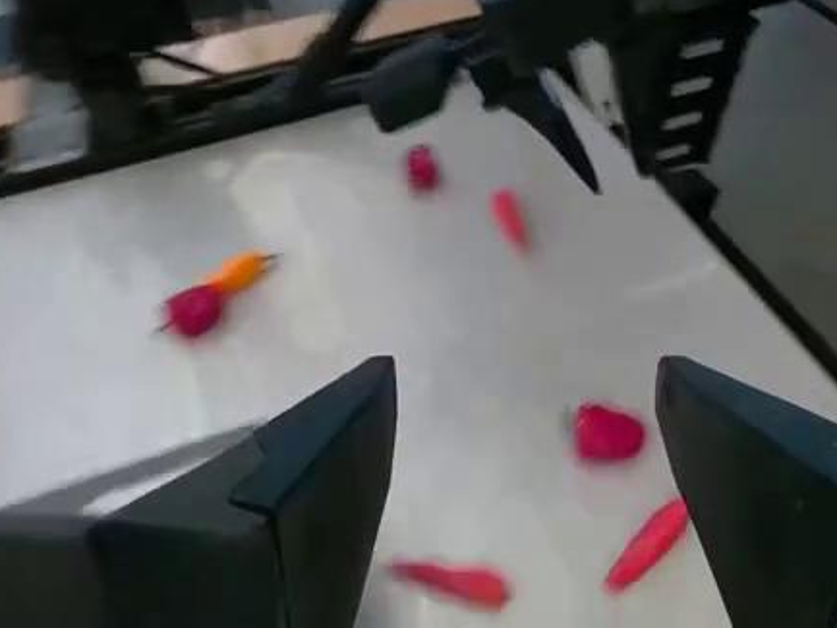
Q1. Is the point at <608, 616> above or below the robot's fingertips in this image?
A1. In the image, the point at <608, 616> is below the robot's fingertips.

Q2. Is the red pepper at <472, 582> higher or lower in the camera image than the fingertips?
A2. In the camera image, the red pepper at <472, 582> appears lower than the fingertips.

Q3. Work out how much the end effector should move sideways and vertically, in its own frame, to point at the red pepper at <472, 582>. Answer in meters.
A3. It's 0.012 meters to the left and 0.168 meters down.

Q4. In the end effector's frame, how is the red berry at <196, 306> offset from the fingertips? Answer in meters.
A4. Measured from the fingertips in gripper coordinates, the red berry at <196, 306> lies 0.179 meters to the left, 0.084 meters down and 0.254 meters forward.

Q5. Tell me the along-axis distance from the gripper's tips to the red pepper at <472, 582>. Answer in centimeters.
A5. 12.4 centimeters from the fingertips.

